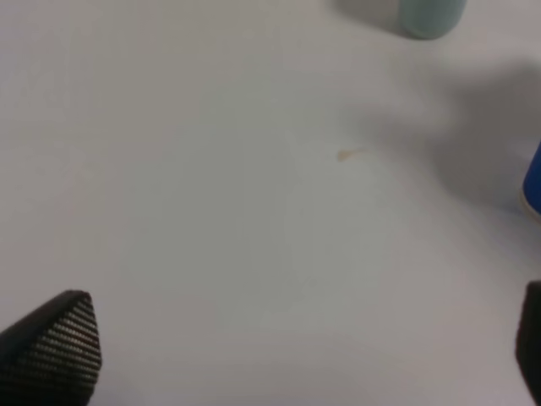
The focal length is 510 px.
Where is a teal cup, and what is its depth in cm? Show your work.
Position in the image: (427, 19)
Opposite edges: (399, 19), (460, 19)
Span in the image = 460 − 399 = 61 px
True span ≈ 5.7 cm
Distance from the camera = focal length × true span / span in the image = 510 × 5.7 / 61 = 47.7 cm
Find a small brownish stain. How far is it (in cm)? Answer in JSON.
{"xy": [344, 154], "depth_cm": 44.3}
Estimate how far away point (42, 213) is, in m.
0.421
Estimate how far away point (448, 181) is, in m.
0.422
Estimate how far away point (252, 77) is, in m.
0.504
